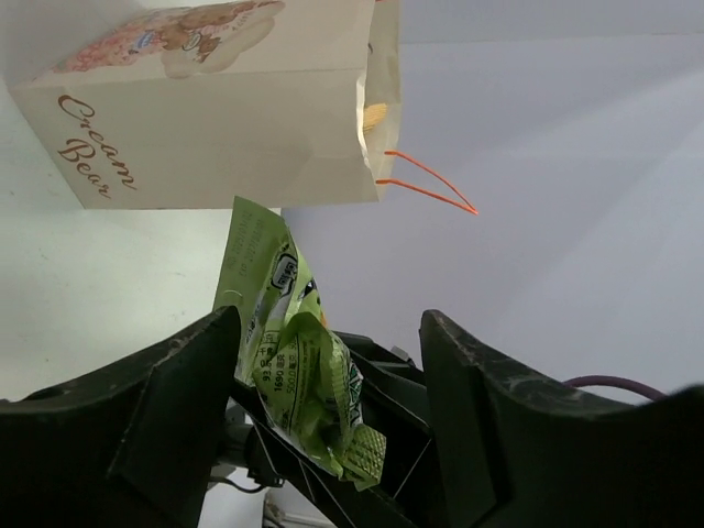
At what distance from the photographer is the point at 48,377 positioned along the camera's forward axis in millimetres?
360

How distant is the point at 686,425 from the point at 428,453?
0.15m

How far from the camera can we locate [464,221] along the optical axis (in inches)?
34.67

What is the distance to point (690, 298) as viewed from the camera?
78.7 centimetres

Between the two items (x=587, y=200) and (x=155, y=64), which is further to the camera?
(x=587, y=200)

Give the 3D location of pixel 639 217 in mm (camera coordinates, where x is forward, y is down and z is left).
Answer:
(808, -96, -560)

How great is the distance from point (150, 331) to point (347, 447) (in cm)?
40.7

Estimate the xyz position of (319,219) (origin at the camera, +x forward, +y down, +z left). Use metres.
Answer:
(0.937, -0.105, 0.052)

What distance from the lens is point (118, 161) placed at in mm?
347

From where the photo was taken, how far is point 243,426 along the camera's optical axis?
25.21 inches

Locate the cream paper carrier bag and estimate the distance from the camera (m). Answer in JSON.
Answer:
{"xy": [243, 144], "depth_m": 0.307}

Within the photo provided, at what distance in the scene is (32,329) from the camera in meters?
0.34

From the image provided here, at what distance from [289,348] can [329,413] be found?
2.6 cm

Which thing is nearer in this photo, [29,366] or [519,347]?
[29,366]

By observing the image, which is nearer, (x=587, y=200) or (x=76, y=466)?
(x=76, y=466)

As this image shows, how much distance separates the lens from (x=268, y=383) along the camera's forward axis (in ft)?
0.48

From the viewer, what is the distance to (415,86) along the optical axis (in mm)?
922

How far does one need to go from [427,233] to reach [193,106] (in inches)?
26.03
